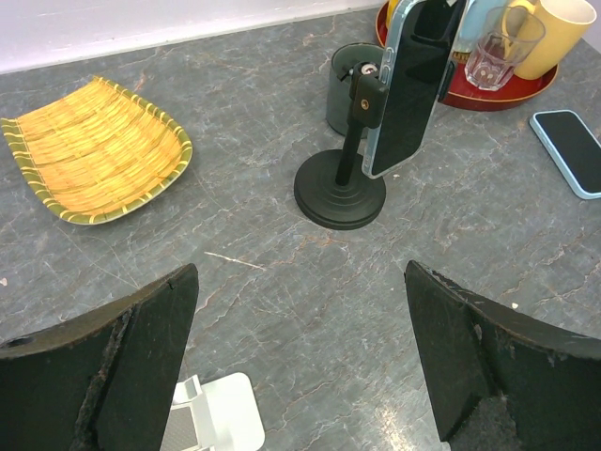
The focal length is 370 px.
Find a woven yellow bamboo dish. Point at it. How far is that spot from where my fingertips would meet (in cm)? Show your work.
Where the fingertips would meet: pixel (301, 273), depth ≈ 14.9 cm
Woven yellow bamboo dish: pixel (97, 152), depth ≈ 44.5 cm
Forward = object depth - fingertip depth = 44.5 - 14.9 = 29.6 cm
Right of the fingertips ≈ -25.2 cm
Down from the fingertips ≈ -10.9 cm
Total distance = √(forward² + right² + down²) = √(29.6² + (-25.2)² + (-10.9)²) = 40.4 cm
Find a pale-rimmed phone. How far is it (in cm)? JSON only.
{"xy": [418, 69], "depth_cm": 27.6}
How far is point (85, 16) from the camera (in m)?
0.52
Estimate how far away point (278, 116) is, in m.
0.51
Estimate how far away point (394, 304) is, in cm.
38.8
